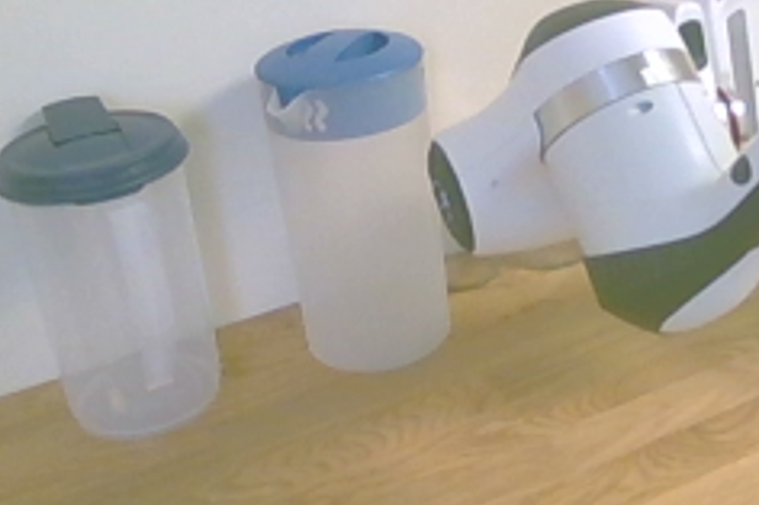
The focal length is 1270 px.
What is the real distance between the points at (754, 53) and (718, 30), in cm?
3.3
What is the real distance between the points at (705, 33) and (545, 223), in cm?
16.1
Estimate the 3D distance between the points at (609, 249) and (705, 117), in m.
0.085
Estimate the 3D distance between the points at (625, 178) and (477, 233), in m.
0.112
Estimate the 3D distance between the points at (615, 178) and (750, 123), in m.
0.206
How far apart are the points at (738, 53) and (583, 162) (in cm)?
20.0
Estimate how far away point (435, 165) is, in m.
0.730
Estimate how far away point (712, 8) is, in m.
0.780
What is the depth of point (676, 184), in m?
0.633
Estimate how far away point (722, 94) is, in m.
0.800
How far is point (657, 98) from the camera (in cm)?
64.8
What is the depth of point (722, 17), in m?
0.795
